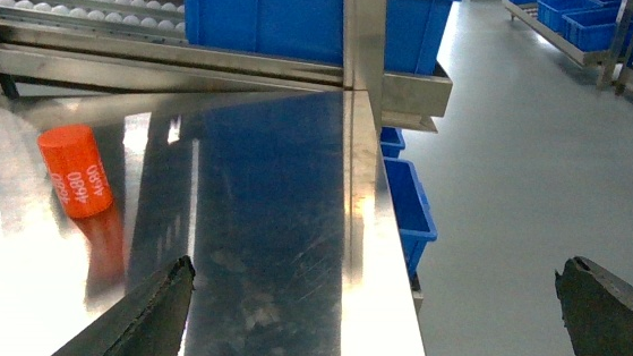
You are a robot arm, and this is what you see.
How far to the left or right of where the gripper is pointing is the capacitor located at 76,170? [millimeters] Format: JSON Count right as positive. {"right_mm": -259}
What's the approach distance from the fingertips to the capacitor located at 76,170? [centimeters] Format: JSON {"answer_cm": 28.8}
